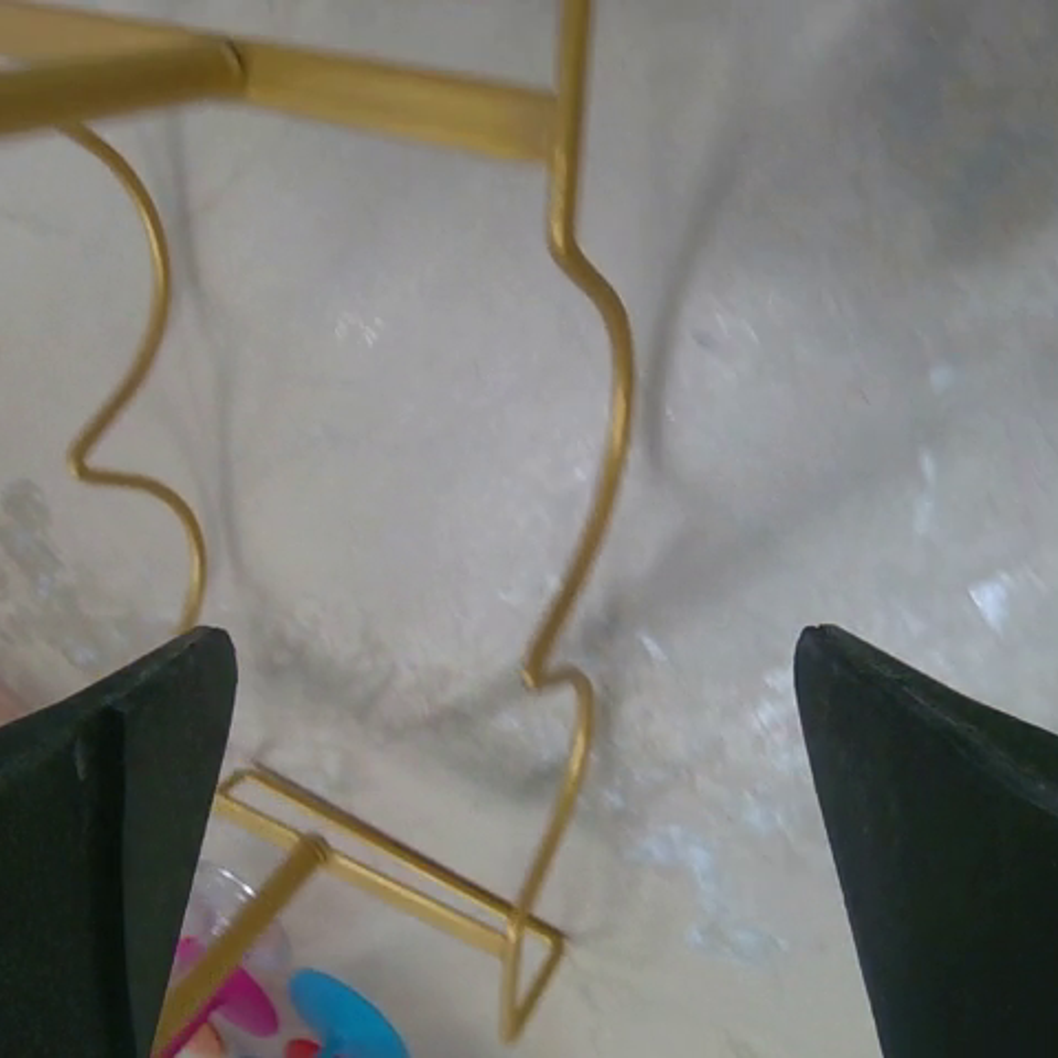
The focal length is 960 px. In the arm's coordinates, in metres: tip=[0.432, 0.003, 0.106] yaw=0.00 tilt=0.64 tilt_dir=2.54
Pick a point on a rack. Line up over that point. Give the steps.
Rack: pixel (113, 65)
Going straight down, the gripper lands at: (731, 430)
Gap right in the picture ≈ -0.087 m
Gap up in the picture ≈ 0.077 m
Picture right, in the arm's axes = (cos(yaw), sin(yaw)) = (cos(0.00), sin(0.00)) = (1.000, 0.000)
Picture up, in the arm's axes = (-sin(yaw), cos(yaw)) = (0.000, 1.000)
Move = gap right * picture right + gap up * picture up = -0.087 * (1.000, 0.000) + 0.077 * (0.000, 1.000) = (-0.087, 0.077) m
Target = tip + move = (0.432, 0.003) + (-0.087, 0.077) = (0.345, 0.080) m
Length of the move = sqrt((-0.087)^2 + 0.077^2) = 0.116 m
Lined up before the move (within 0.02 m)? 0.116 >= 0.02, so no
